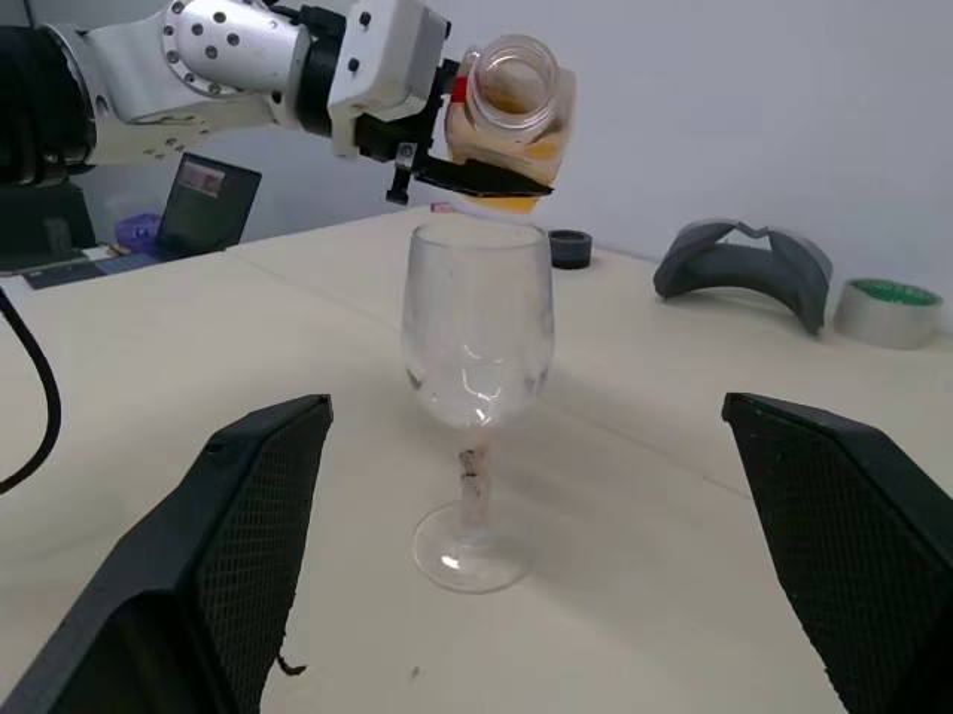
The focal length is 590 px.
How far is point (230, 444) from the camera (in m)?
0.075
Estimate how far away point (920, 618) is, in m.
0.061
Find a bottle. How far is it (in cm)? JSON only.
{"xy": [511, 107], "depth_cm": 27.2}
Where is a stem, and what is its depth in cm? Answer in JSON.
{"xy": [474, 457], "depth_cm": 27.8}
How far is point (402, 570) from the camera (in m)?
0.299
